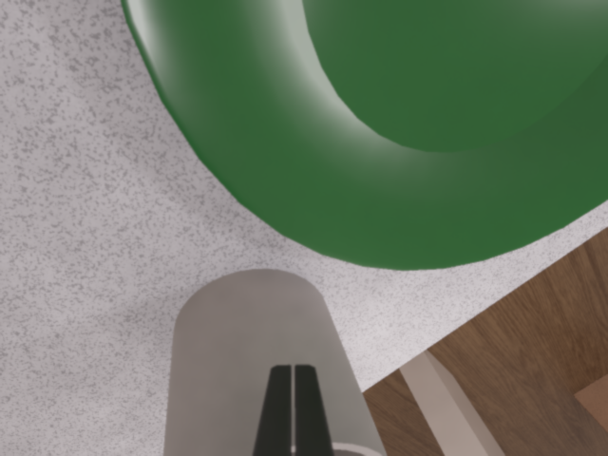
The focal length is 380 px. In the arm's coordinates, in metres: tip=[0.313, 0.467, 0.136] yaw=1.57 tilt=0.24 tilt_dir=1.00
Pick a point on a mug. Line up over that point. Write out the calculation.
Mug: pixel (240, 358)
Where the gripper would land: (260, 237)
Offset right in the picture ~ -0.014 m
Offset up in the picture ~ -0.017 m
Picture right, in the arm's axes = (cos(yaw), sin(yaw)) = (cos(1.57), sin(1.57)) = (0.001, 1.000)
Picture up, in the arm's axes = (-sin(yaw), cos(yaw)) = (-1.000, 0.001)
Move = offset right * picture right + offset up * picture up = -0.014 * (0.001, 1.000) + (-0.017) * (-1.000, 0.001) = (0.017, -0.014) m
Target = tip + move = (0.313, 0.467) + (0.017, -0.014) = (0.330, 0.453) m
Length of the move = sqrt(0.017**2 + (-0.014)**2) = 0.022 m
Lined up to begin with (within 0.02 m)? 0.022 >= 0.02, so no
